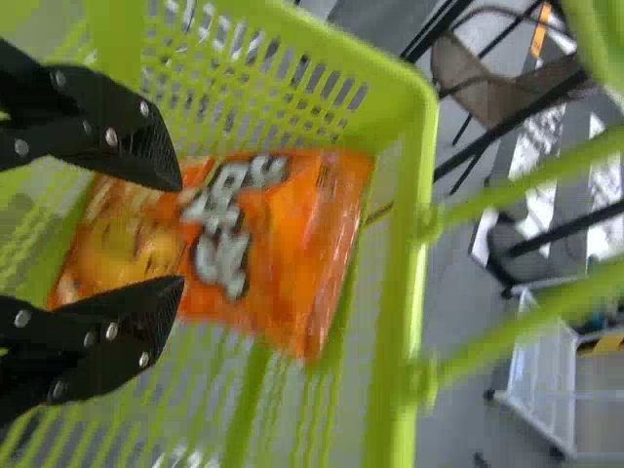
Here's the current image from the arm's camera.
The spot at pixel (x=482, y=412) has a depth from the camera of 4.8 ft.
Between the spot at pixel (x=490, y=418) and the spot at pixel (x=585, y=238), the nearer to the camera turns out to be the spot at pixel (x=490, y=418).
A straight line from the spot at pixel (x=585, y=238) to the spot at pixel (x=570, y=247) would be 0.8 ft long.
